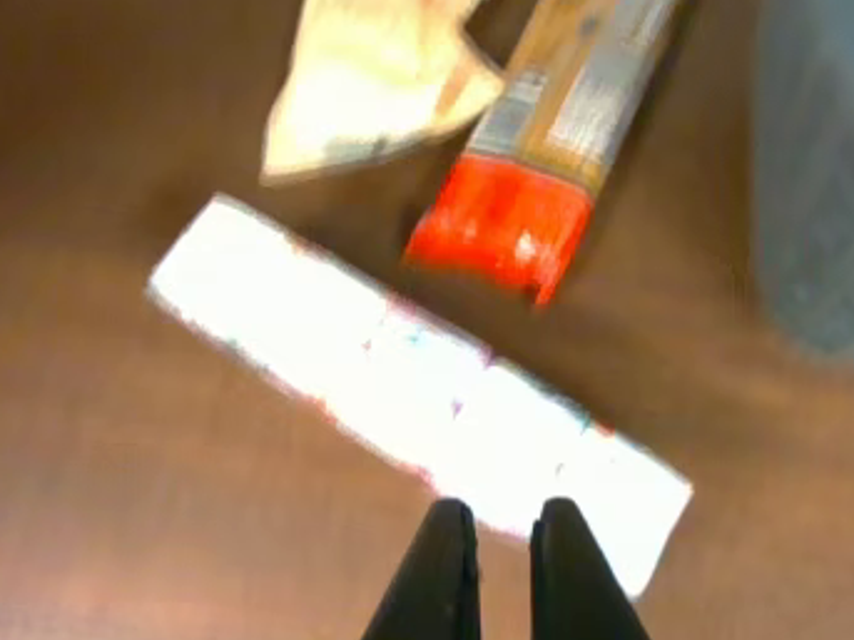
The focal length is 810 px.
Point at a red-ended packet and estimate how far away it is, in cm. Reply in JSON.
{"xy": [499, 230], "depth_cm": 43.9}
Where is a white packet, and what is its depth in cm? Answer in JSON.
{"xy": [394, 80], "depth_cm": 48.1}
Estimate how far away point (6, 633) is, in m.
0.395
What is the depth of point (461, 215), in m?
0.445
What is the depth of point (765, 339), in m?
0.441
